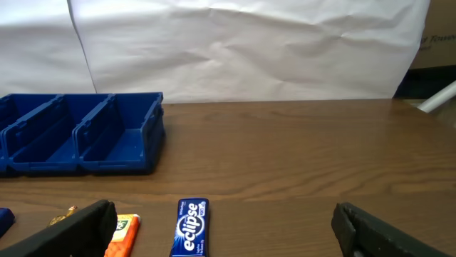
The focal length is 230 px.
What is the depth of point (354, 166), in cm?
39.4
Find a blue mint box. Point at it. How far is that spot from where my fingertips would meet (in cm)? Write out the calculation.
Where the fingertips would meet: pixel (227, 202), depth: about 9.9 cm
Blue mint box: pixel (192, 224), depth: about 26.4 cm
Forward = object depth - fingertip depth = 26.4 - 9.9 = 16.5 cm
Right of the fingertips: about -3.9 cm
Down from the fingertips: about 7.5 cm
Total distance = sqrt(forward^2 + right^2 + down^2) = sqrt(16.5^2 + (-3.9)^2 + 7.5^2) = 18.5 cm
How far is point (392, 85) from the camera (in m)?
0.634
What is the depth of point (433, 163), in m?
0.402
